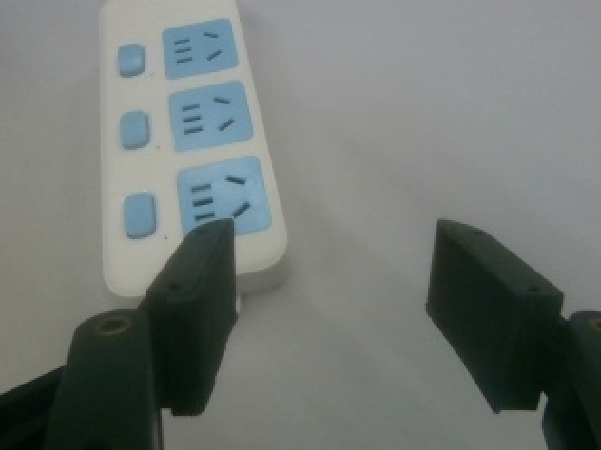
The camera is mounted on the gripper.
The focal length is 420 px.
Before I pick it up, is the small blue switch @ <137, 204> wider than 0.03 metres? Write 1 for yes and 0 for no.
0

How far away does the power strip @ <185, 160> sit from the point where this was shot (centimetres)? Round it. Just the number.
17

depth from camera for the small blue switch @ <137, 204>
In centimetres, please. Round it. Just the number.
16

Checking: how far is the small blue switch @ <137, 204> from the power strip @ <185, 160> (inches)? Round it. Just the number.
1

